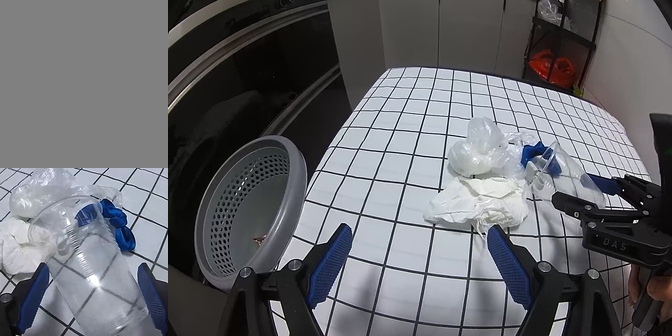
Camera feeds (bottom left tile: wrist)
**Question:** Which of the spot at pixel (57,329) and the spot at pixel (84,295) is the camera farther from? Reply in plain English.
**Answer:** The spot at pixel (57,329) is further.

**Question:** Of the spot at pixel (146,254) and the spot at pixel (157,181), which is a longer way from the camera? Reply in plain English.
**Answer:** The spot at pixel (157,181), I'd say.

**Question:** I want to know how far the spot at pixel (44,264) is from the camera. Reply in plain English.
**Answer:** About 11.5 cm from the camera.

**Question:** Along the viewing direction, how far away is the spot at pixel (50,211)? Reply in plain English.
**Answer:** The camera is 12.8 cm from the spot at pixel (50,211).

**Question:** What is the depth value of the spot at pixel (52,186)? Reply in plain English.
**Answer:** Its depth is about 16.4 cm.

